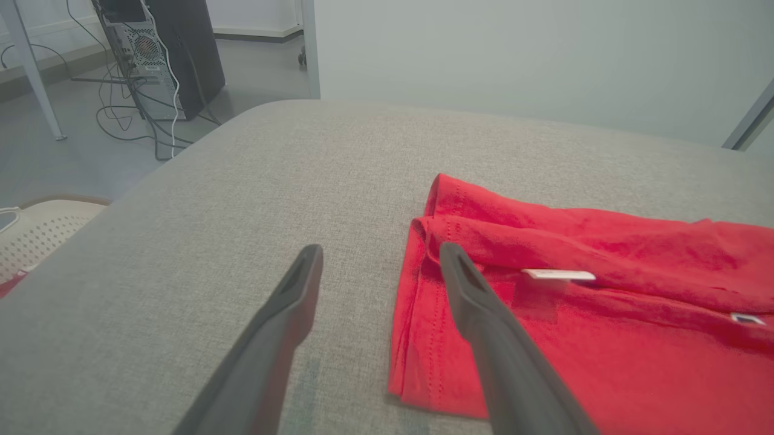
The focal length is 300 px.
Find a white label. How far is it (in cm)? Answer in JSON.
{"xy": [541, 273], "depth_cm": 15.9}
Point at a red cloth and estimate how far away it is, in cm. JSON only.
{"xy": [665, 367], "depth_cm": 14.2}
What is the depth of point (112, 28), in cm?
90.8
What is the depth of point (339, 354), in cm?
15.1
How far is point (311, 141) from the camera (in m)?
0.31
